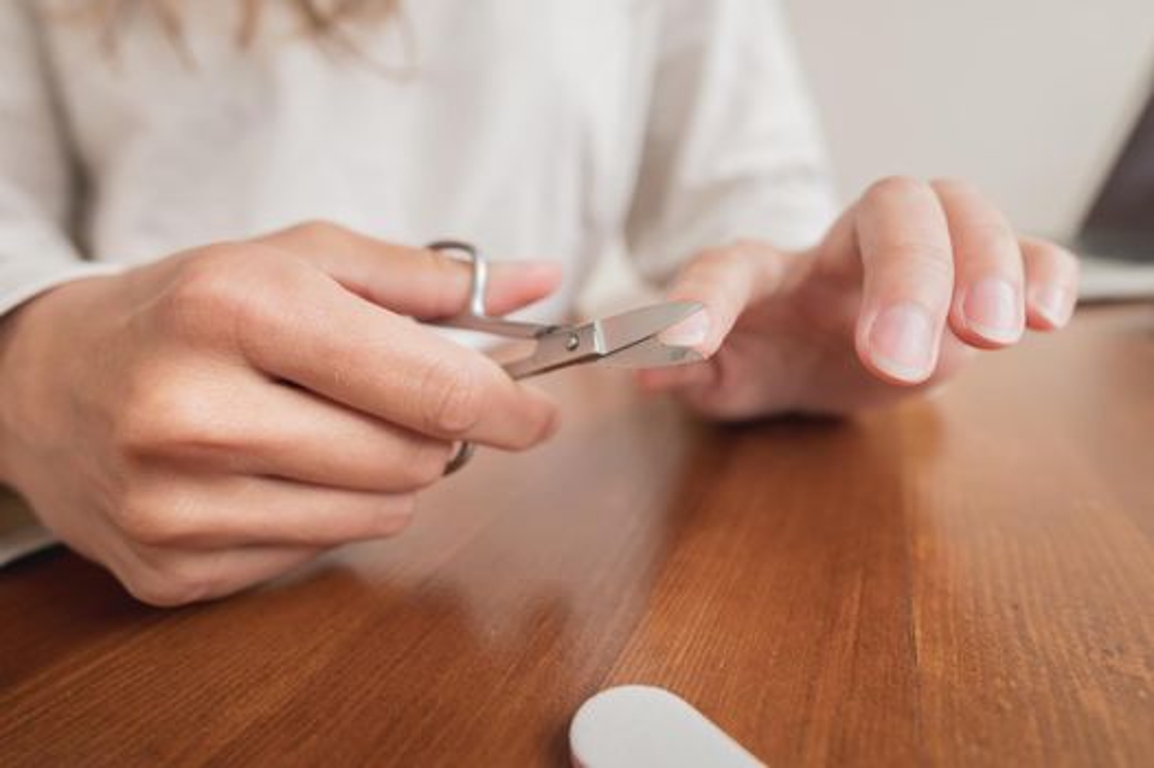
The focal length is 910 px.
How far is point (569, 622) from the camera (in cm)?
18.0
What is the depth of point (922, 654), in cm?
16.6
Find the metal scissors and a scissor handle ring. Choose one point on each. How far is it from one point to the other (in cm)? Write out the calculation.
Metal scissors: at (569, 339), depth ~ 20.5 cm
Scissor handle ring: at (477, 270), depth ~ 22.1 cm
Gap in the image plane ~ 2.8 cm
Depth gap = 22.1 - 20.5 = 1.6 cm
Straight-line distance = sqrt(gap in the image plane**2 + depth gap**2) = sqrt(2.8**2 + 1.6**2) = 3.2 cm
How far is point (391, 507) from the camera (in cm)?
20.3
